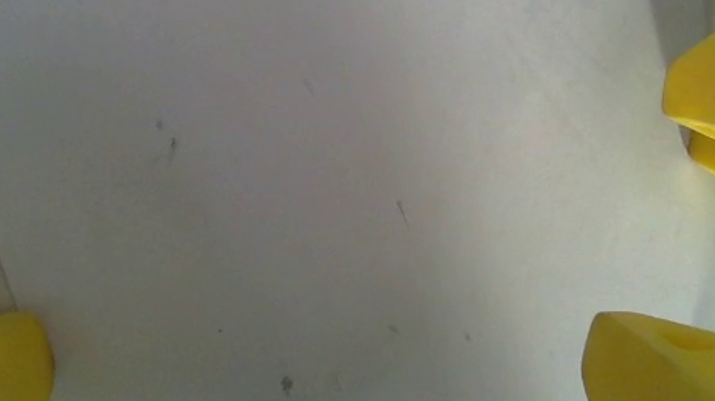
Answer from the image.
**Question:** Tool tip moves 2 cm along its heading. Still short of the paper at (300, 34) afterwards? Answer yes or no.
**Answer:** Yes.

